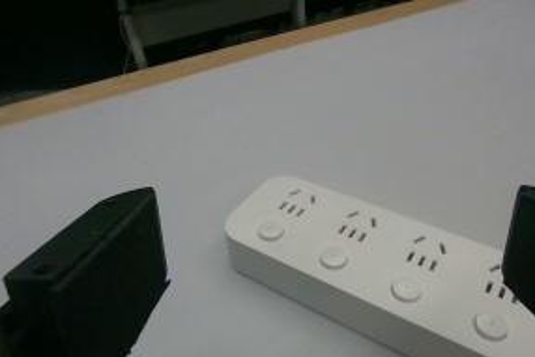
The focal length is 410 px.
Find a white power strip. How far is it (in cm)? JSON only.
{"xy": [404, 281], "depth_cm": 21.0}
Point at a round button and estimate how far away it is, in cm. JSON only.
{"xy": [491, 324], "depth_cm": 19.0}
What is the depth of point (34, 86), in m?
1.461
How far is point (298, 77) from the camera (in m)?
0.455
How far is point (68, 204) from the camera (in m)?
0.315
